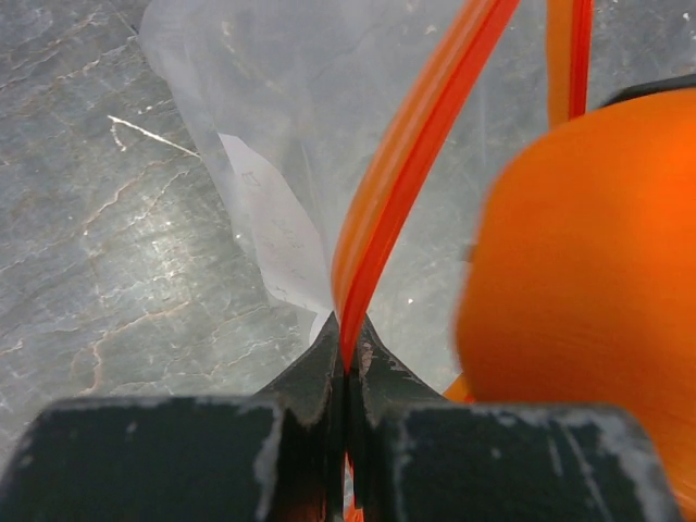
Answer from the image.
<question>Tell me how far it is between the spot at (212, 443) and the spot at (323, 135).
Options: 515 millimetres | 804 millimetres | 330 millimetres</question>
<answer>330 millimetres</answer>
<question>How far is the spot at (212, 443) from where the picture was taken?
Options: 59 millimetres | 206 millimetres | 110 millimetres | 31 millimetres</question>
<answer>31 millimetres</answer>
<question>Which is at a greater distance from the camera, the spot at (653, 32) or the spot at (323, 135)?
Options: the spot at (323, 135) | the spot at (653, 32)</question>
<answer>the spot at (653, 32)</answer>
<question>What is the distance between the camera and the spot at (414, 35)?
Options: 1428 millimetres | 549 millimetres | 885 millimetres | 340 millimetres</question>
<answer>340 millimetres</answer>
<question>How distant is the spot at (414, 35) from the spot at (499, 160)?
Options: 190 millimetres | 271 millimetres | 133 millimetres</question>
<answer>133 millimetres</answer>
<question>Tell me the distance between the spot at (247, 367) and the spot at (465, 170).
Options: 384 millimetres | 179 millimetres | 262 millimetres | 122 millimetres</question>
<answer>262 millimetres</answer>
<question>Guess how far the spot at (465, 170) is from the lens.
Options: 1109 millimetres | 545 millimetres | 382 millimetres | 777 millimetres</question>
<answer>382 millimetres</answer>
